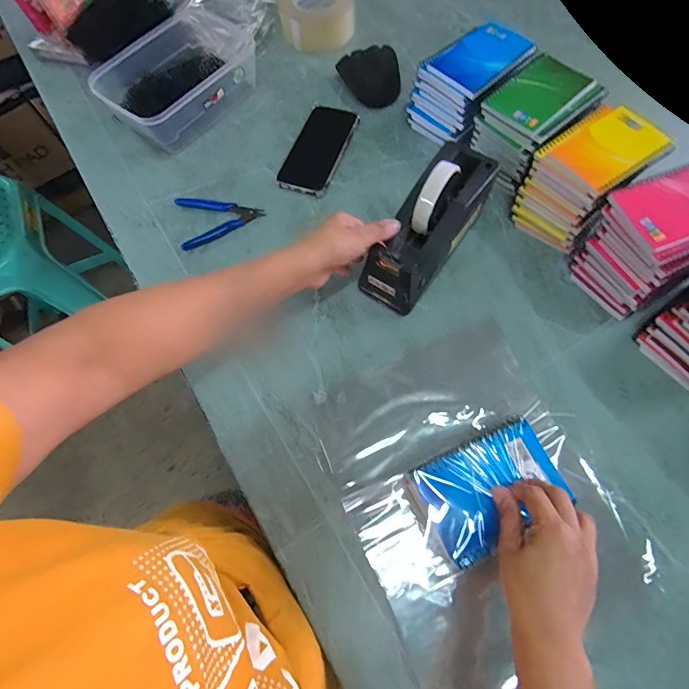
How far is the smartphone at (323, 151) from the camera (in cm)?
59.0
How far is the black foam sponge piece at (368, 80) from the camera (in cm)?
63.7
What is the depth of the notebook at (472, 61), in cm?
53.6
